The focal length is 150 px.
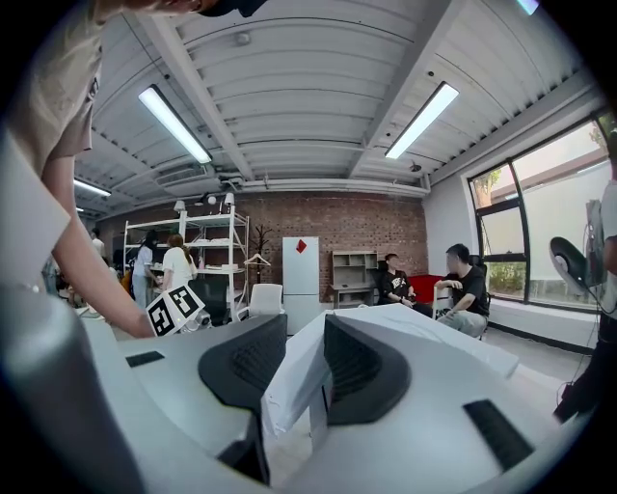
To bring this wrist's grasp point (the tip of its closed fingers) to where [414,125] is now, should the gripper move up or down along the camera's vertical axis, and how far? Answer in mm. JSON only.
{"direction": "up", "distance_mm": 1317}

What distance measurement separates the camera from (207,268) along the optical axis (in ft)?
7.112

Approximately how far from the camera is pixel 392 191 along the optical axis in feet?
8.915

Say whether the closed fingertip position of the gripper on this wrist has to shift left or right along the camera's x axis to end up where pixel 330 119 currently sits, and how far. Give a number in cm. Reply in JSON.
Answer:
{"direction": "right", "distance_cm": 29.2}

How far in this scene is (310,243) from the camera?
2.132m

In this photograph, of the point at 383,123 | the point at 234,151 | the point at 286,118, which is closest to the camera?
the point at 383,123

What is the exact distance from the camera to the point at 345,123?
1.579 m

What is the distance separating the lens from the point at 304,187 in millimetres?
2671

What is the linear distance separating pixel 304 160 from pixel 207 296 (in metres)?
2.609

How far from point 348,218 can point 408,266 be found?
5.640ft

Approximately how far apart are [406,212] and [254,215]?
3343 millimetres

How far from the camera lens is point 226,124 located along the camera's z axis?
1451 millimetres

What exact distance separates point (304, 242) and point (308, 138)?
1.573 m

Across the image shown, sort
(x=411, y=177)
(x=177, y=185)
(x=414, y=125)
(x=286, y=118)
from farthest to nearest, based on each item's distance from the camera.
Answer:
(x=411, y=177)
(x=177, y=185)
(x=286, y=118)
(x=414, y=125)

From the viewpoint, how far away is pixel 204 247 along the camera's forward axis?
2728 millimetres

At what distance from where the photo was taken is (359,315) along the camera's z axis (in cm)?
43.6

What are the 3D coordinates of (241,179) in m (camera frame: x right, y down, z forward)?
(-1.227, -1.200, 2.429)

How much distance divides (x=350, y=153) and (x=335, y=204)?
100.2 cm

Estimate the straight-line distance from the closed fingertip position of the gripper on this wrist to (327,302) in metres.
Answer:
2.811

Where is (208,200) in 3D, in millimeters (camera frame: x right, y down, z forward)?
(-1753, -789, 2229)

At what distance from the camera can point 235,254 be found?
2704 mm

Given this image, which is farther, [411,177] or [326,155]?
[411,177]

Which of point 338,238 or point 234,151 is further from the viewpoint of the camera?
point 338,238

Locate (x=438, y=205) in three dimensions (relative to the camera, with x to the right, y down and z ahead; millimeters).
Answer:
(2866, -877, 2519)

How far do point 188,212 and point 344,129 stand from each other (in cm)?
352.9

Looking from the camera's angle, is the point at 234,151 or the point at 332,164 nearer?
the point at 234,151

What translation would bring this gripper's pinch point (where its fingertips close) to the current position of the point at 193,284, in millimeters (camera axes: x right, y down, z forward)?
(-1385, 425, 1366)
